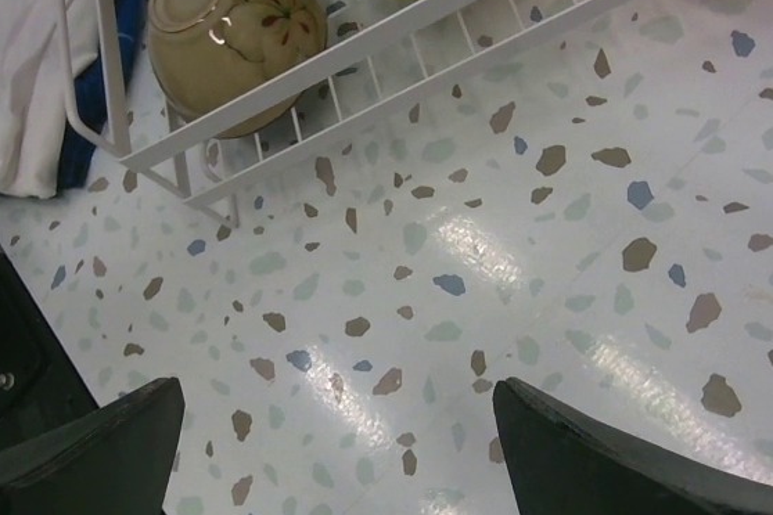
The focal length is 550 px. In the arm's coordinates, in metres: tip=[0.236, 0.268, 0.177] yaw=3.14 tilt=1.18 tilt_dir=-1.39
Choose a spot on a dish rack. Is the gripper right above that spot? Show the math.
Dish rack: pixel (435, 13)
Going straight down, the gripper lands at: (460, 432)
Offset right in the picture ≈ 0.023 m (measured parallel to the ground, though from here the point appears left of the landing spot)
Offset up in the picture ≈ 0.171 m
Picture right, in the arm's axes = (cos(yaw), sin(yaw)) = (cos(3.14), sin(3.14)) = (-1.000, 0.002)
Picture up, in the arm's axes = (-sin(yaw), cos(yaw)) = (-0.002, -1.000)
Move = offset right × picture right + offset up × picture up = 0.023 × (-1.000, 0.002) + 0.171 × (-0.002, -1.000) = (-0.023, -0.171) m
Target = tip + move = (0.236, 0.268) + (-0.023, -0.171) = (0.213, 0.097) m
Distance to move = √((-0.023)² + (-0.171)²) = 0.173 m
Lined up (within 0.02 m)? 0.173 ≥ 0.02, so no
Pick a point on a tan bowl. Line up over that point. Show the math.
Tan bowl: pixel (220, 39)
Going straight down, the gripper lands at: (460, 432)
Offset right in the picture ≈ -0.092 m
Offset up in the picture ≈ 0.201 m
Picture right, in the arm's axes = (cos(yaw), sin(yaw)) = (cos(3.14), sin(3.14)) = (-1.000, 0.002)
Picture up, in the arm's axes = (-sin(yaw), cos(yaw)) = (-0.002, -1.000)
Move = offset right × picture right + offset up × picture up = -0.092 × (-1.000, 0.002) + 0.201 × (-0.002, -1.000) = (0.092, -0.201) m
Target = tip + move = (0.236, 0.268) + (0.092, -0.201) = (0.328, 0.067) m
Distance to move = √(0.092² + (-0.201)²) = 0.221 m
Lined up already (within 0.02 m)? 0.221 ≥ 0.02, so no
